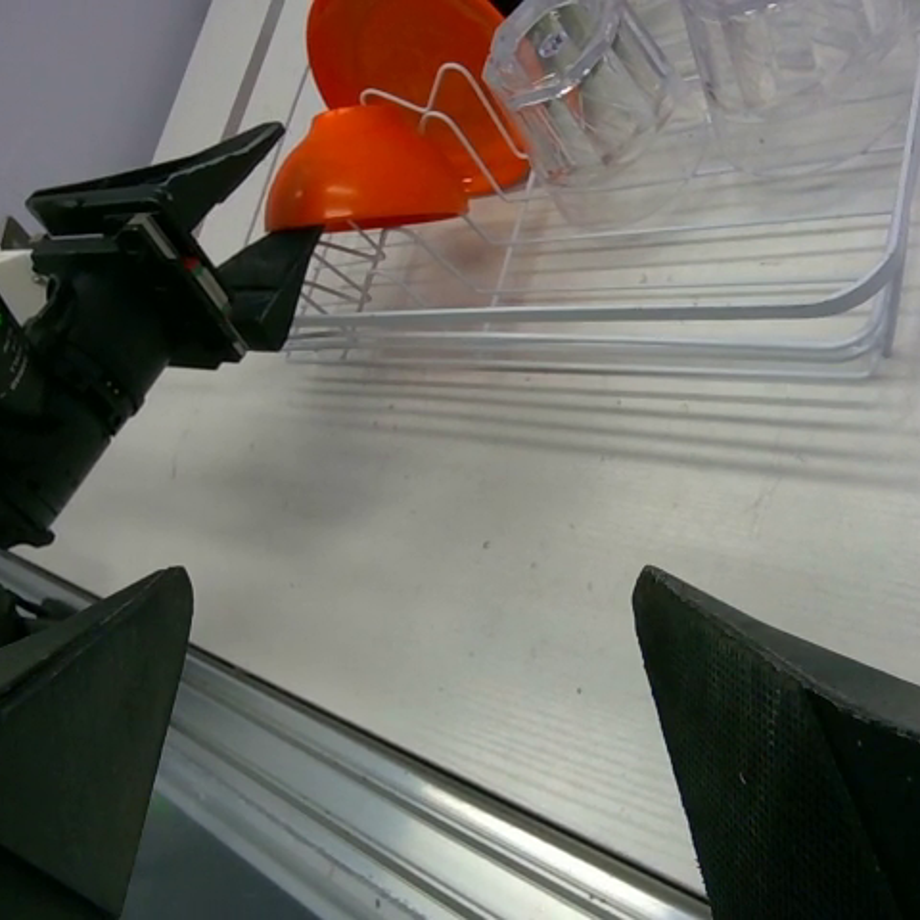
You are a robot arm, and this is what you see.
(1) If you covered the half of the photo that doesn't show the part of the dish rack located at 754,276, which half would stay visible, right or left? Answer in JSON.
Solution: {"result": "right"}
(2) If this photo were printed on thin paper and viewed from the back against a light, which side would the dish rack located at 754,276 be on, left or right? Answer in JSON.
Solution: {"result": "left"}
